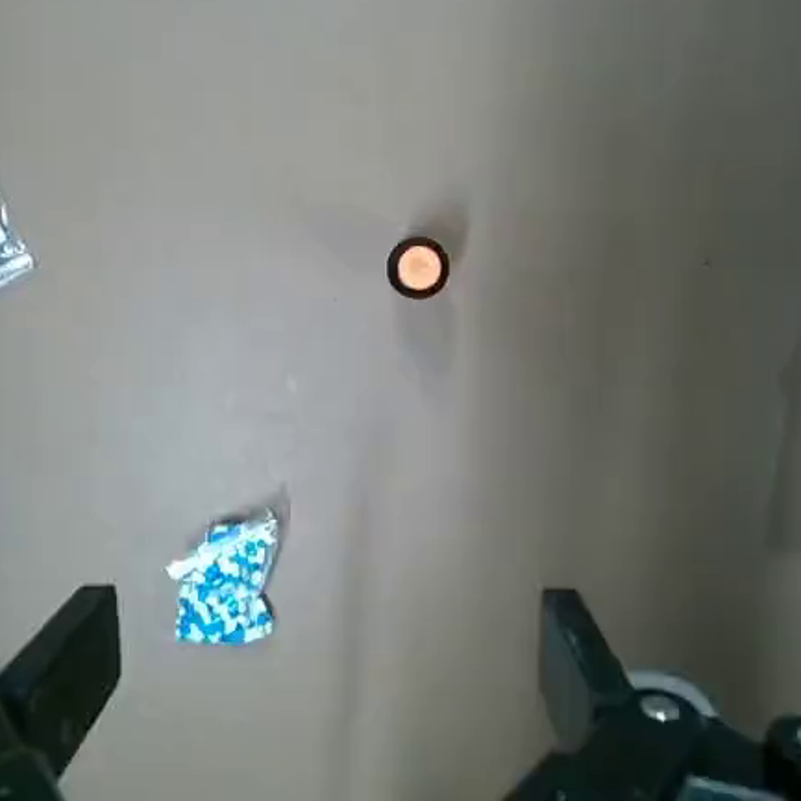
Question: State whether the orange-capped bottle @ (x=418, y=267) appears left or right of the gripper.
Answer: right

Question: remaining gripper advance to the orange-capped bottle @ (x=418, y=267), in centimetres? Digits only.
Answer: 34.9

